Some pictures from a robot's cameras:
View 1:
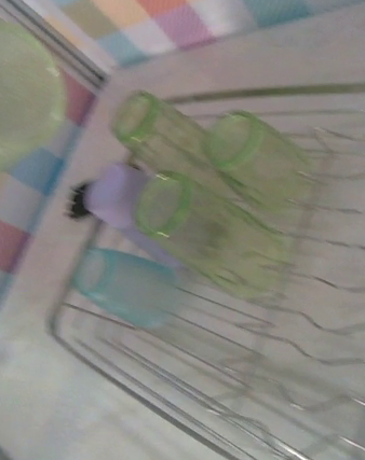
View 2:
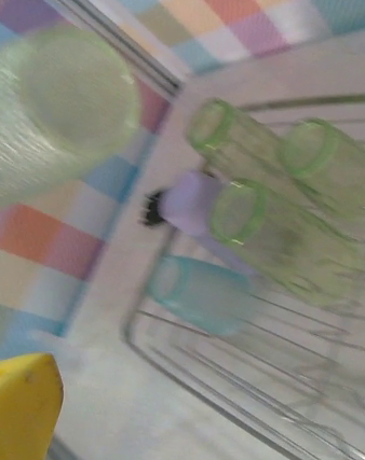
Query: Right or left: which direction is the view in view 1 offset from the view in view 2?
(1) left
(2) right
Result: 2
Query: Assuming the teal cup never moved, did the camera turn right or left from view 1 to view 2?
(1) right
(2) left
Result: 2
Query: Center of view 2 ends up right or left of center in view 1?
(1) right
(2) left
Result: 2
